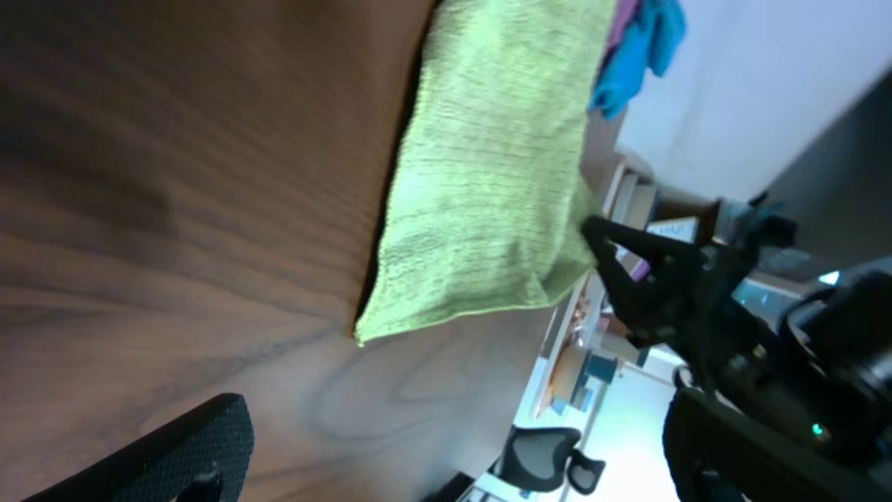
Operator: how far from the green cloth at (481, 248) are the gripper tips right now
[centimetres] Roughly is fine. Just the number.
Robot: 23
